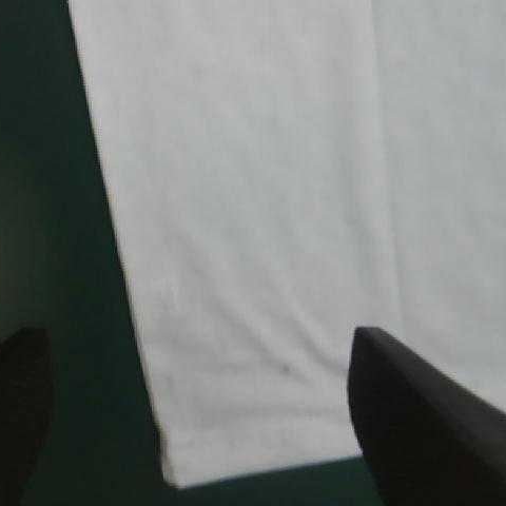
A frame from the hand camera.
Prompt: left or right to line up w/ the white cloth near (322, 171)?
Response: right

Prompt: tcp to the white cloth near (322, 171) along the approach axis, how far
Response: 13.9cm

